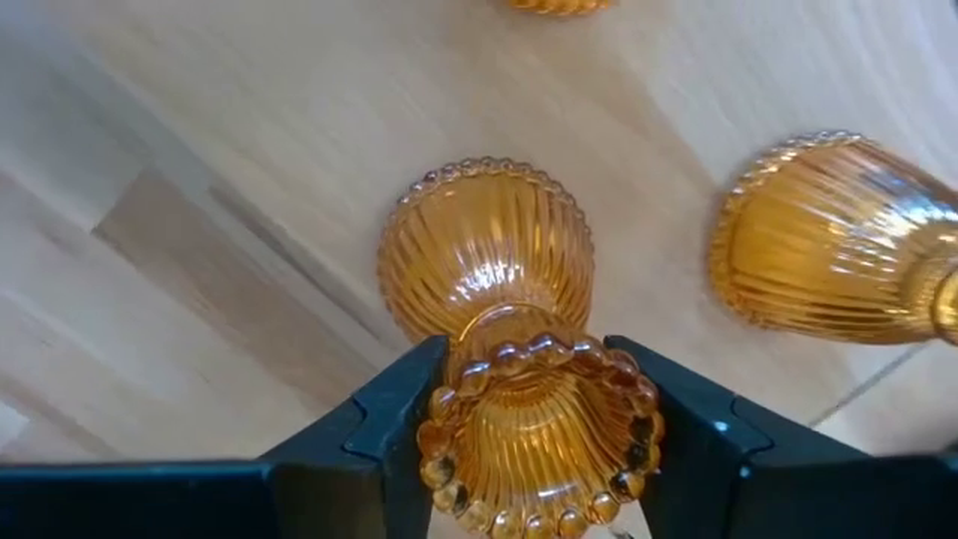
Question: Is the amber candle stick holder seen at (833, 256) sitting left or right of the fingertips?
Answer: right

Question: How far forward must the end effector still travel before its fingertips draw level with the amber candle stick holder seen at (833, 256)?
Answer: ~0.029 meters

